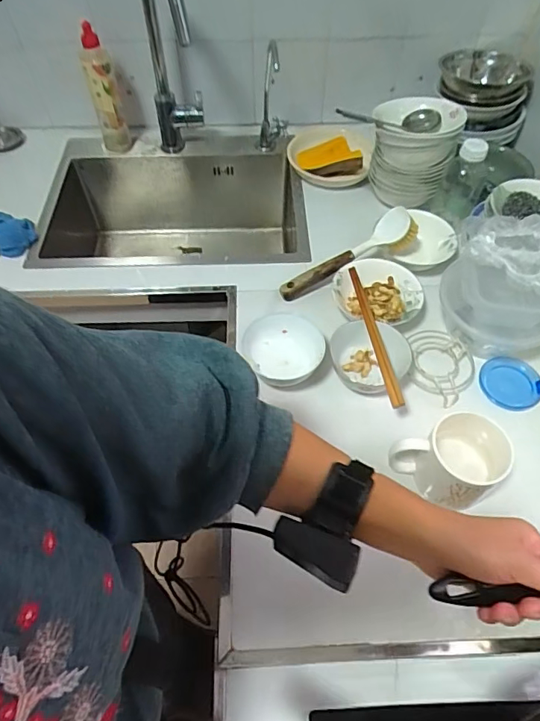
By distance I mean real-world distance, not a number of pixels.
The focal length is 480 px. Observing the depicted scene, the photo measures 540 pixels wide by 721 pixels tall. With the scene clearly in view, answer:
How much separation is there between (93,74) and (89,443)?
833 millimetres

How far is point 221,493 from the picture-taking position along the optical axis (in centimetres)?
38.9

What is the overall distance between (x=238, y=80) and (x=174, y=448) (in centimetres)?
86.4

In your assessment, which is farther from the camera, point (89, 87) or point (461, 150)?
point (89, 87)

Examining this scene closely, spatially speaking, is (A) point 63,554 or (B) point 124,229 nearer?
(A) point 63,554

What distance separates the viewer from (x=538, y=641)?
51.0 cm

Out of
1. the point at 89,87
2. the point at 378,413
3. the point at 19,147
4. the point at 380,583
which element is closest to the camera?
the point at 380,583

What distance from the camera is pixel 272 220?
1.099 m

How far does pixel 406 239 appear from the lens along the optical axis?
0.785m

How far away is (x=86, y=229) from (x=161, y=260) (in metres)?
0.401

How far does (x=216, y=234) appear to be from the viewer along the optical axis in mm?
1115

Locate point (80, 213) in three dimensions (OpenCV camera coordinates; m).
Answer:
(-0.429, -0.333, 1.084)

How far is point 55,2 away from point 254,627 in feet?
3.279

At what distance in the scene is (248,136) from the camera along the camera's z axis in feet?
3.271

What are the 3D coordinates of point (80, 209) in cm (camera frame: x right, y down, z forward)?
(-42.6, -34.0, 108.0)

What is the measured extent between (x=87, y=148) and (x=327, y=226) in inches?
20.40

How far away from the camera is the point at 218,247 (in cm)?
112.6

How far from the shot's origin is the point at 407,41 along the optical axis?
901mm

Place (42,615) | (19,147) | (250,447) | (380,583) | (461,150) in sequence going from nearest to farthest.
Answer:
1. (42,615)
2. (250,447)
3. (380,583)
4. (461,150)
5. (19,147)

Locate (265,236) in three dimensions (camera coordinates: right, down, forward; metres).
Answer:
(-0.010, -0.290, 1.128)

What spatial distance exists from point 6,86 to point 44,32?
0.582ft

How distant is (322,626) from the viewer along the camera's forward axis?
51.5 centimetres

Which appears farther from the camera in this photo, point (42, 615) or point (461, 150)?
point (461, 150)
